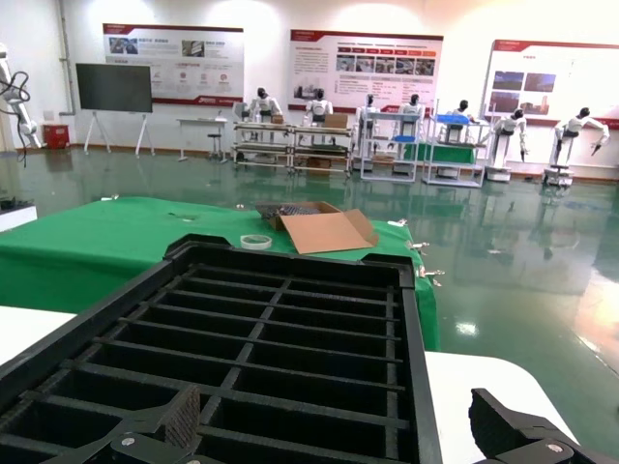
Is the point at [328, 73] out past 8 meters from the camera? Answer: No.
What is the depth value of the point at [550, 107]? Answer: Roughly 5.94 meters.
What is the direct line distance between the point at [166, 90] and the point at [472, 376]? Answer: Roughly 7.67 meters.
